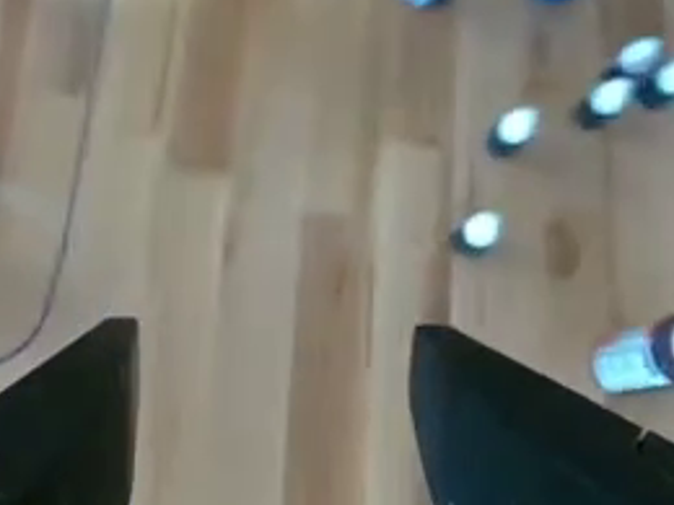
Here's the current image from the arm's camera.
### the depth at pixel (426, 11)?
Around 54.1 centimeters.

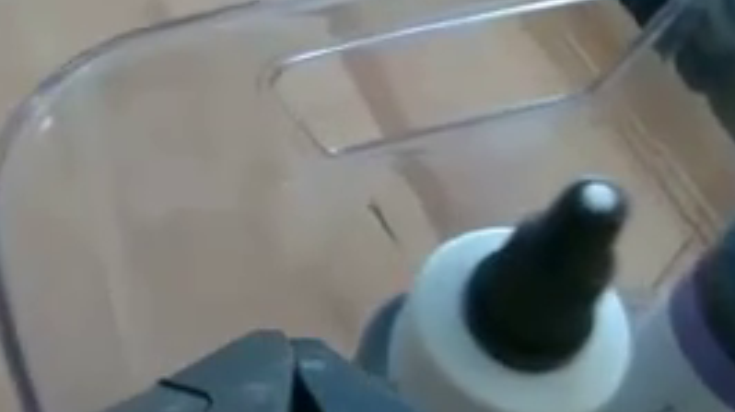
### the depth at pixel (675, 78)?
Around 28.7 centimeters.

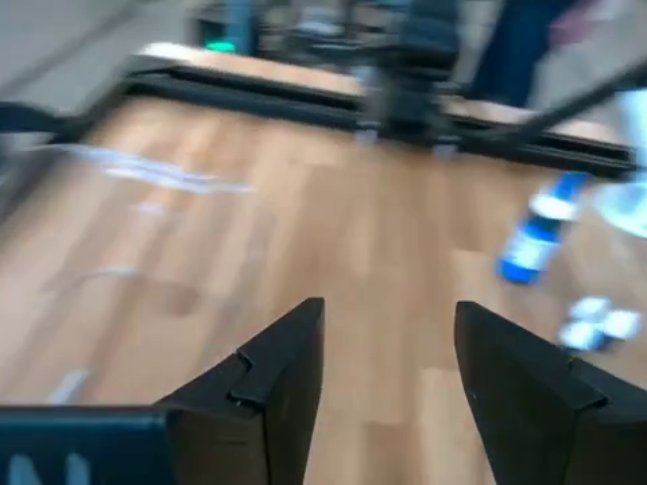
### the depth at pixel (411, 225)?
Around 46.2 centimeters.

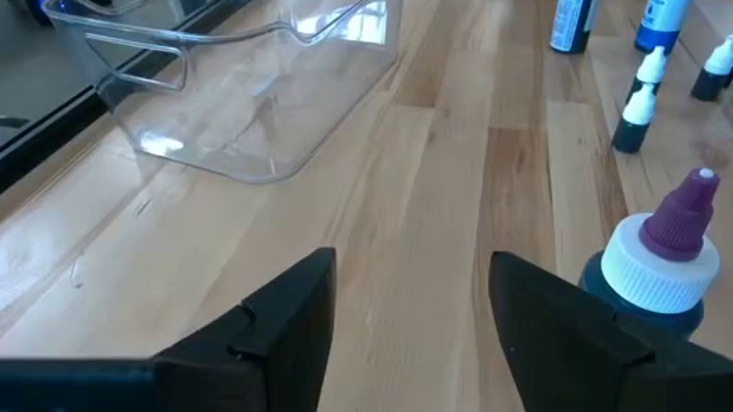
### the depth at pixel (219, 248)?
Around 26.6 centimeters.

